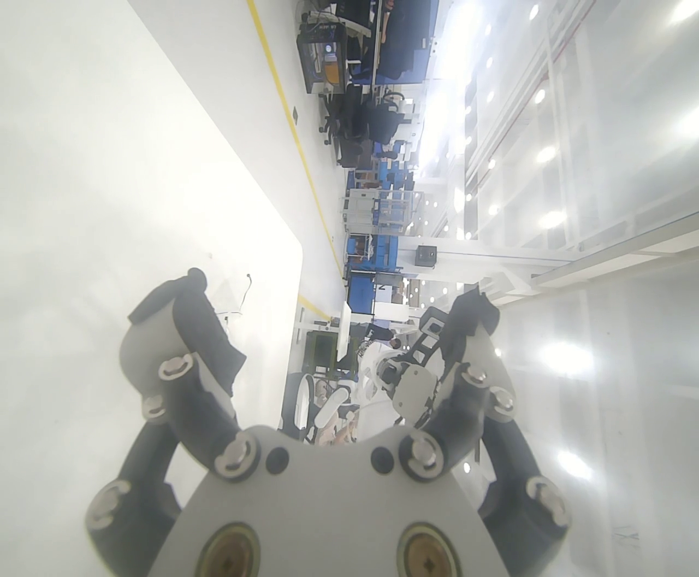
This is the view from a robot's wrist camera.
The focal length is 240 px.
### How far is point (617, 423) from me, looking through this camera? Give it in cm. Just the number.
321.3

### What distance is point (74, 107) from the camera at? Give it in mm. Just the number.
194

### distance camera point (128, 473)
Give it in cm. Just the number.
6.7

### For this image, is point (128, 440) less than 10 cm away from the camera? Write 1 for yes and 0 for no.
0

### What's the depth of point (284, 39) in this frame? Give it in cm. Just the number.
201.1

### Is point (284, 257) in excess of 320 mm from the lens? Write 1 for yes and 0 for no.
1

